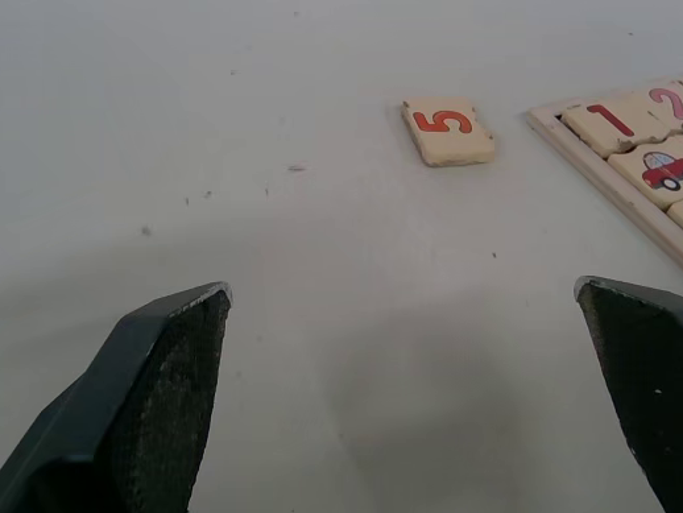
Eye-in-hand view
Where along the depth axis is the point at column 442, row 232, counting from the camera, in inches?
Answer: 6.3 inches.
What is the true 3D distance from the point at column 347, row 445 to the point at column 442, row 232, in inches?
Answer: 2.8 inches.
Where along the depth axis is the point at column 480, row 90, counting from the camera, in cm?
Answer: 21.2 centimetres.
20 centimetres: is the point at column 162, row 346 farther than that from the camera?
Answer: No.
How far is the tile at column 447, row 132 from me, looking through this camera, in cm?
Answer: 18.5 centimetres.
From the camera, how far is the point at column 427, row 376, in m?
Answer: 0.128 metres.
